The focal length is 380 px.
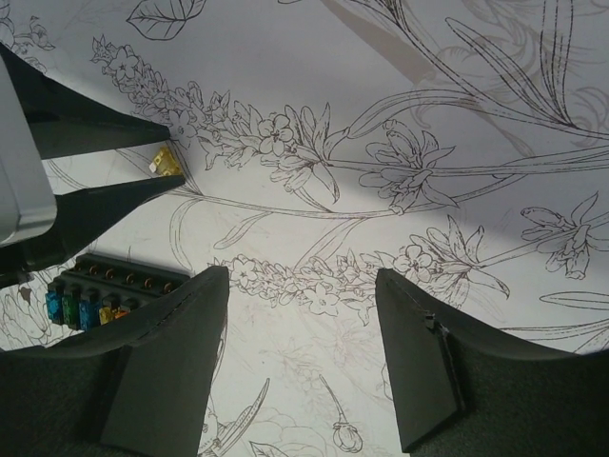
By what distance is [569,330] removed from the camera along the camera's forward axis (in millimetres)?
176

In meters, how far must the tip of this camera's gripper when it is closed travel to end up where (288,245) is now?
0.067

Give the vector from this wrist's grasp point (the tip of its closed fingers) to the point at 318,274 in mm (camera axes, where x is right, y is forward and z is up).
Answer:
(12, 65, -7)

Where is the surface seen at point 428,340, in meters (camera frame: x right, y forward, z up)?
(0.029, 0.088, -0.026)

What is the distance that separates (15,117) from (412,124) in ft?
0.503

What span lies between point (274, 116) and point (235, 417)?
0.669ft

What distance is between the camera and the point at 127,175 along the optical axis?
0.244 m

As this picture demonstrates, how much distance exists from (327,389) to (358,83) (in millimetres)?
177

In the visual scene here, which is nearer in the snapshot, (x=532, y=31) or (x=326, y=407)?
(x=532, y=31)

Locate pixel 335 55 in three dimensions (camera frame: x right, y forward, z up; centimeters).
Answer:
(1.4, 18.3, 8.6)

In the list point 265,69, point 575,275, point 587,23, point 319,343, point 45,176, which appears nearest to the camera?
point 45,176

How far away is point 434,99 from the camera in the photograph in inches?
6.81

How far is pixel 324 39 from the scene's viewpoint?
18.3 centimetres

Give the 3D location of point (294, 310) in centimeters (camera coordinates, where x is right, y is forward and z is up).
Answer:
(-0.8, 22.4, -4.8)

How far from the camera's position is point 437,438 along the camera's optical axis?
8.2cm

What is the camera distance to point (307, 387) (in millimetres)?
234

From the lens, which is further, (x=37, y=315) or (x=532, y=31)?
(x=37, y=315)

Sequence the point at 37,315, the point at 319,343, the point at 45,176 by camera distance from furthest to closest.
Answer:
1. the point at 37,315
2. the point at 319,343
3. the point at 45,176

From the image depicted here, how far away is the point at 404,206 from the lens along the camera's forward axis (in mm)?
188

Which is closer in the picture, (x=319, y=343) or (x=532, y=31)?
(x=532, y=31)

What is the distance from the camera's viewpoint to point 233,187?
0.718ft

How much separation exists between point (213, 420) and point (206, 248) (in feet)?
0.427

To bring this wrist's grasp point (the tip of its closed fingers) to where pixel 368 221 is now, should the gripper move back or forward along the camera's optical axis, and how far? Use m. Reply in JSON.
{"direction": "forward", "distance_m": 0.048}

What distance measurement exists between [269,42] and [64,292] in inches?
8.00

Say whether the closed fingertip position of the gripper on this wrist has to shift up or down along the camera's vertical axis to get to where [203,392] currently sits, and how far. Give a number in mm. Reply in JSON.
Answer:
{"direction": "down", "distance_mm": 32}

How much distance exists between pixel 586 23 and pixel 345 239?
137 mm

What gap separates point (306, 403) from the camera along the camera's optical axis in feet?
0.778
